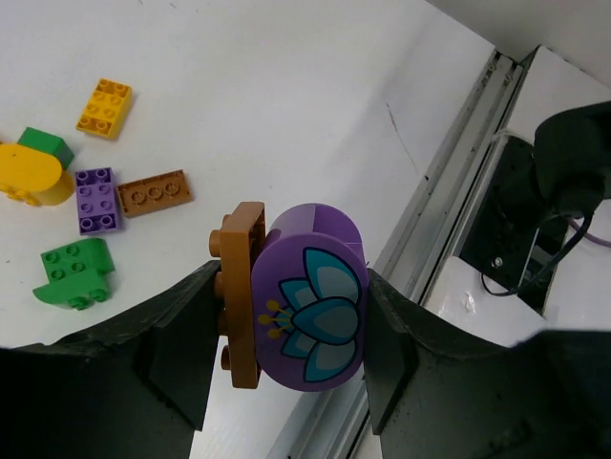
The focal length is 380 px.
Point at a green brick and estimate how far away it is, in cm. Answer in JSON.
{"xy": [41, 141], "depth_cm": 33.2}
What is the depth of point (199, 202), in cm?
37.5
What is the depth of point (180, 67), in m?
0.43
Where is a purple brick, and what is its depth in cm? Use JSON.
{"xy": [96, 196], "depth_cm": 33.7}
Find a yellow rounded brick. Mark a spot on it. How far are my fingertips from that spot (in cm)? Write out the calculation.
Where the fingertips would meet: pixel (290, 275), depth ≈ 14.9 cm
Yellow rounded brick: pixel (34, 179), depth ≈ 32.0 cm
Ahead = object depth - fingertip depth = 32.0 - 14.9 = 17.1 cm
Right of the fingertips ≈ -22.8 cm
Down from the fingertips ≈ -6.3 cm
Total distance = sqrt(ahead^2 + right^2 + down^2) = sqrt(17.1^2 + (-22.8)^2 + (-6.3)^2) = 29.2 cm
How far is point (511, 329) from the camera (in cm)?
39.4
